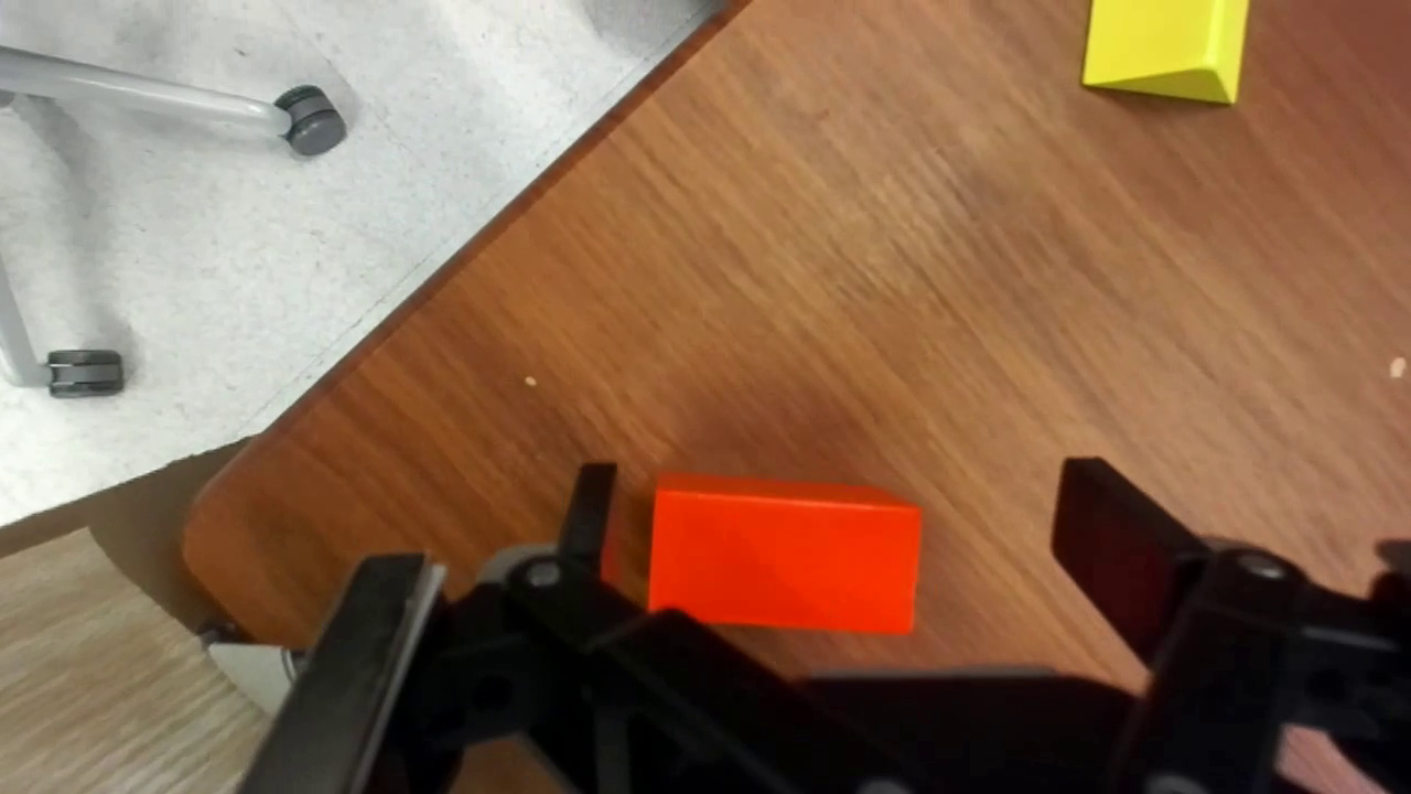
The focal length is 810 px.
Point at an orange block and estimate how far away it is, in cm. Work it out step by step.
Location: (776, 553)
Edges: (652, 545), (917, 564)
Apparent span = √((917 − 652)² + (564 − 545)²) = 266 px
Actual span ≈ 5.8 cm
Depth = focal length × actual span / apparent span = 810 × 5.8 / 266 = 17.7 cm
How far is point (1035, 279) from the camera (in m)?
0.213
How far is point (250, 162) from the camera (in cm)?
94.1
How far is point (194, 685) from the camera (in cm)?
18.9
